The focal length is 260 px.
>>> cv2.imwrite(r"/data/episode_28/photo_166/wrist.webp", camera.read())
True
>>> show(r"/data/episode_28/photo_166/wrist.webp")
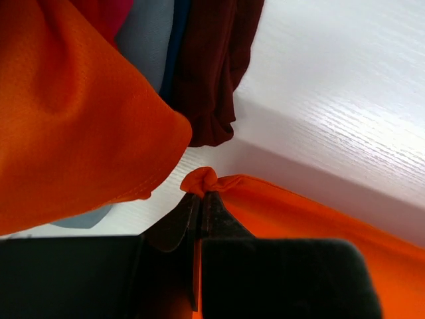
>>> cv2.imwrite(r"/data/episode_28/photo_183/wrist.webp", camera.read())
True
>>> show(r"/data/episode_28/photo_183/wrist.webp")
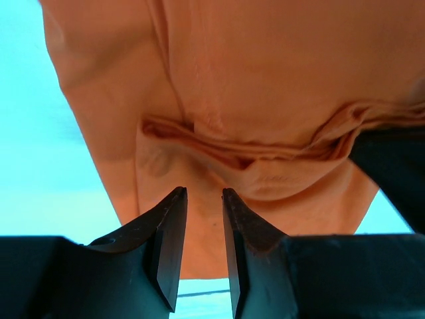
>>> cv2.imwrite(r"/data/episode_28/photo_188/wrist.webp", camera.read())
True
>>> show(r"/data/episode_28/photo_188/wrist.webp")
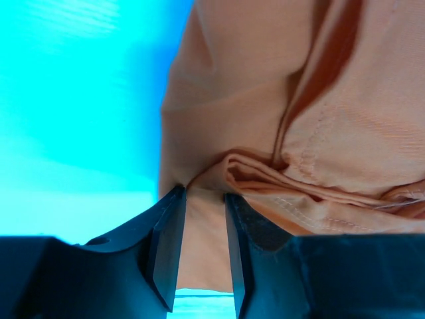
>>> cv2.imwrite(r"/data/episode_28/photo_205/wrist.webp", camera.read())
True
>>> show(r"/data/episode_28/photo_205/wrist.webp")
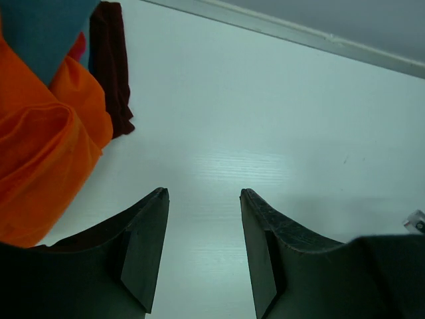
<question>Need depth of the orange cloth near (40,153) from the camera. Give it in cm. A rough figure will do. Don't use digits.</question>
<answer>Eighteen centimetres</answer>
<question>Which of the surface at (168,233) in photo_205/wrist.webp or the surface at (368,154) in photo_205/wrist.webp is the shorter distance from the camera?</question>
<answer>The surface at (168,233) in photo_205/wrist.webp</answer>
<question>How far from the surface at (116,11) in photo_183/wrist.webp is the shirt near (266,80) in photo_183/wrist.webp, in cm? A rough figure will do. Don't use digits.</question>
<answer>Seven centimetres</answer>
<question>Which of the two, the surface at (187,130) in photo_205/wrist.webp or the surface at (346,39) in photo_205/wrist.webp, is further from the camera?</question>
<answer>The surface at (346,39) in photo_205/wrist.webp</answer>
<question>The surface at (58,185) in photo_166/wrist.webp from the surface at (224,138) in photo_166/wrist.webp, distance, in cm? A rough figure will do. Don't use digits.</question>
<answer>Eleven centimetres</answer>
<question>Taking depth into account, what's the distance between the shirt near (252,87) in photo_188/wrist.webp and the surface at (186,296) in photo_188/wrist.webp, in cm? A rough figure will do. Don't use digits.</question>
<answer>Thirty-two centimetres</answer>
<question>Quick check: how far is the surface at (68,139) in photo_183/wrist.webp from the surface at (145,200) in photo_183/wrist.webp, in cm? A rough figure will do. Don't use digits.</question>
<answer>Six centimetres</answer>
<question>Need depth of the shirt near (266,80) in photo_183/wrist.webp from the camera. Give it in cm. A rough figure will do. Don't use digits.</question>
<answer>Thirteen centimetres</answer>
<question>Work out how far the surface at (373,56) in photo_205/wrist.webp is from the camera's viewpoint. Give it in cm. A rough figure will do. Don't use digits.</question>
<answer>Forty-nine centimetres</answer>
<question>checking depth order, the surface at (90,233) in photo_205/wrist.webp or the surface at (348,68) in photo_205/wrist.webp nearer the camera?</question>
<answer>The surface at (90,233) in photo_205/wrist.webp</answer>
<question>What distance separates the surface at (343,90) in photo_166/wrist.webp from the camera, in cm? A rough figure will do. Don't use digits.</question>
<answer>Eighteen centimetres</answer>
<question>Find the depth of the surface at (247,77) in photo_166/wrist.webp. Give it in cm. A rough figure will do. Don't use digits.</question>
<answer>Nineteen centimetres</answer>
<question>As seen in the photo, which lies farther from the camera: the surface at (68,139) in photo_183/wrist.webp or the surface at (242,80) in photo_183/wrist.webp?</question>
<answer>The surface at (68,139) in photo_183/wrist.webp</answer>
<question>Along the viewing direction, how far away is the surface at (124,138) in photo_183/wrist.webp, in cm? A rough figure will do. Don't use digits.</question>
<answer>Fourteen centimetres</answer>
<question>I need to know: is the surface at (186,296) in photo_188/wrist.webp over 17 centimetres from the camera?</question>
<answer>Yep</answer>
